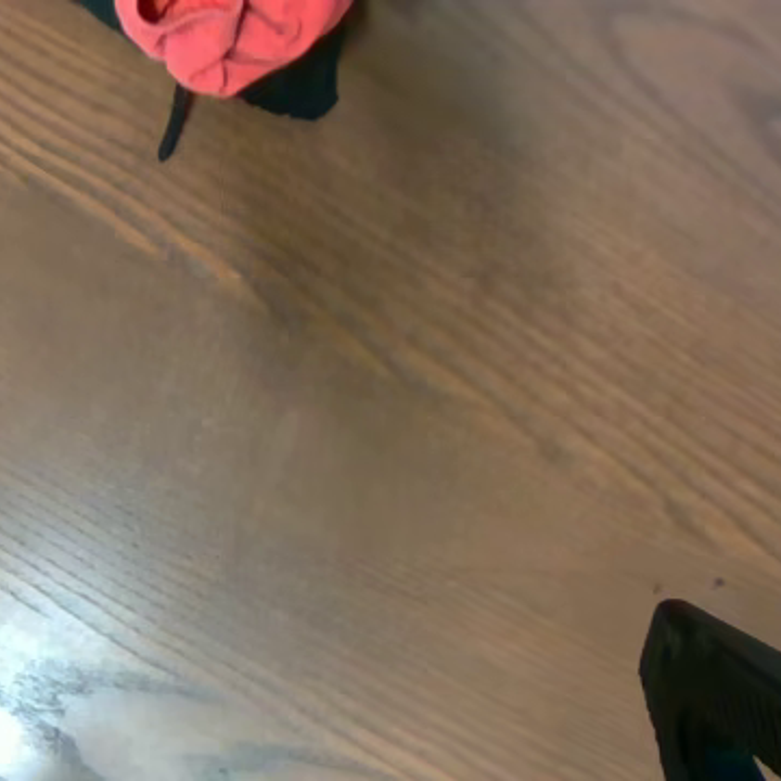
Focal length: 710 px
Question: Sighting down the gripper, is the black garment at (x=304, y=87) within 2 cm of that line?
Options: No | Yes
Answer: No

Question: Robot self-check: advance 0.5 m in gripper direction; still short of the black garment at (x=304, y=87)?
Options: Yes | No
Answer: No

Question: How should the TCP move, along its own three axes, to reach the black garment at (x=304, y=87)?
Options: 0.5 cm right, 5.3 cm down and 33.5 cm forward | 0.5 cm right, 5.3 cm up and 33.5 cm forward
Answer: 0.5 cm right, 5.3 cm up and 33.5 cm forward

